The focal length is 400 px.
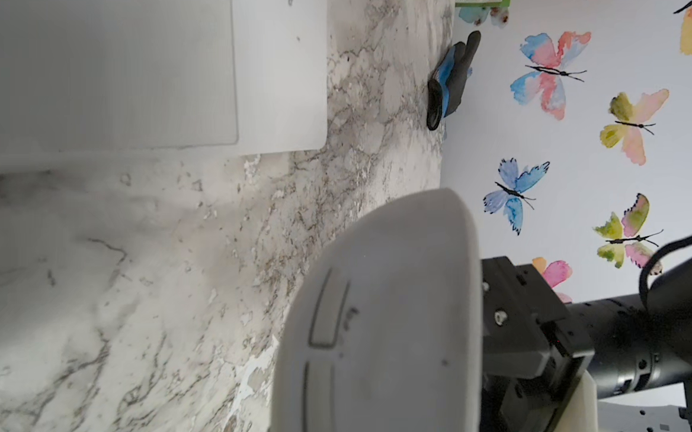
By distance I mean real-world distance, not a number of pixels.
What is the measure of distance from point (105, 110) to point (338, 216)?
19.9 cm

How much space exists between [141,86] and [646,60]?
83.7 centimetres

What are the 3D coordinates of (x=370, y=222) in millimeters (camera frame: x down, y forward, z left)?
(1, 84, -5)

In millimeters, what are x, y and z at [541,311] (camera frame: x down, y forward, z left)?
(44, 192, -96)

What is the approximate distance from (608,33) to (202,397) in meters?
0.835

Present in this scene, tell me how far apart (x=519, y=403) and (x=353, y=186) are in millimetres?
189

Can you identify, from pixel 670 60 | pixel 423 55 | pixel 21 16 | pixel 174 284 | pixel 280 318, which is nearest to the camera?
pixel 21 16

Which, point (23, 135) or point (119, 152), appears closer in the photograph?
point (23, 135)

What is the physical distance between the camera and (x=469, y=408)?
0.060 metres

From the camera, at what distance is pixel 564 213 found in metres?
0.758

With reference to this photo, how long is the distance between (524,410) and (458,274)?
0.159 meters

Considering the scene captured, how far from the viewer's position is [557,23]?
0.728 meters

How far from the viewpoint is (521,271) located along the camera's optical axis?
8.40 inches

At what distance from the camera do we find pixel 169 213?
0.146 metres

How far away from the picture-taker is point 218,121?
0.153 m

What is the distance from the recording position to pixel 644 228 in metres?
0.713

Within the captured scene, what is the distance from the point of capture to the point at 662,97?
0.683 m

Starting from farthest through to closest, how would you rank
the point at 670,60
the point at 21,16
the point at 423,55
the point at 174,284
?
the point at 670,60 → the point at 423,55 → the point at 174,284 → the point at 21,16

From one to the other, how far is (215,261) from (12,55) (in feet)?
0.319

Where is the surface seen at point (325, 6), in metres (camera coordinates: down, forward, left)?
(-0.108, 0.226, 0.011)

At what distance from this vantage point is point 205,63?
14.5 centimetres

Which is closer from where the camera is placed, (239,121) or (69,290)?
(69,290)

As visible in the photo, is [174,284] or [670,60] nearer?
[174,284]
